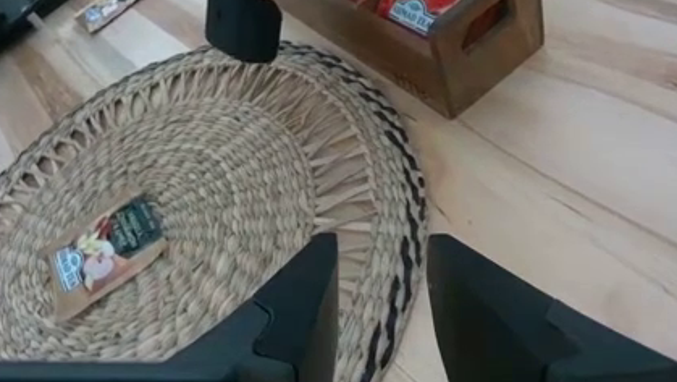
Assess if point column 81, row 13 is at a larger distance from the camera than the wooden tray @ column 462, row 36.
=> Yes.
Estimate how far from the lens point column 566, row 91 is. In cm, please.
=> 28.2 cm.
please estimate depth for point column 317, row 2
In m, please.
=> 0.360 m.
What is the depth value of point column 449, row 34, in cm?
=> 26.7 cm.
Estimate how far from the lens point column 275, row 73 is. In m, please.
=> 0.378 m.
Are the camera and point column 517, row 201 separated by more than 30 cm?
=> No.
